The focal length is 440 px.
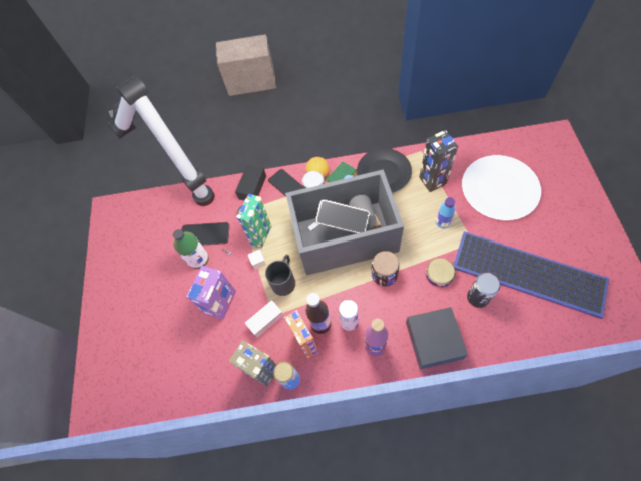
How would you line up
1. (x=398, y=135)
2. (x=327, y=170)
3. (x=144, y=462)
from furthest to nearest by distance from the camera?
(x=398, y=135)
(x=144, y=462)
(x=327, y=170)

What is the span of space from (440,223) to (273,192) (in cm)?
56.6

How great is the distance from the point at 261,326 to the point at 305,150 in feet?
4.594

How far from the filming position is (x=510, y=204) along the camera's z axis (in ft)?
4.642

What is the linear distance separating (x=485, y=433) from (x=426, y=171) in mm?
1106

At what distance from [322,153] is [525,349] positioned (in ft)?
5.092

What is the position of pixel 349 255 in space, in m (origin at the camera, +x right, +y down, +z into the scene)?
(0.085, 0.043, 1.311)

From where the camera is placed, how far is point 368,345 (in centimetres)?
116.3

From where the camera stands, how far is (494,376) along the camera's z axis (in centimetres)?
100.3

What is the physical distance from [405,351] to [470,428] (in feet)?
2.567

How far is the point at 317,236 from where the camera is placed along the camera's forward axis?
1.424m

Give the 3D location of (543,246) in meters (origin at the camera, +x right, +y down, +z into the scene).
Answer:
(0.691, 0.017, 1.348)

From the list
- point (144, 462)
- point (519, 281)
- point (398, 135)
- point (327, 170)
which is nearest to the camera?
point (519, 281)

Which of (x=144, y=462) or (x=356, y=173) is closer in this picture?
(x=356, y=173)

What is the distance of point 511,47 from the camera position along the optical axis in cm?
211.0

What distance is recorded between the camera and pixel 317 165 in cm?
146.4

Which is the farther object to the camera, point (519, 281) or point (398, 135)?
point (398, 135)

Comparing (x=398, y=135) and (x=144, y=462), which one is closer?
(x=144, y=462)

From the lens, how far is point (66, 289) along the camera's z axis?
2203mm

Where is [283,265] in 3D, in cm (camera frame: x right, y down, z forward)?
(-10.9, 7.3, 131.8)

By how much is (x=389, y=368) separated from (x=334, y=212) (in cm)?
46.9

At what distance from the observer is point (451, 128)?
243.5cm

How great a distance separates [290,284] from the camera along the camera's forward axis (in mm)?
1303
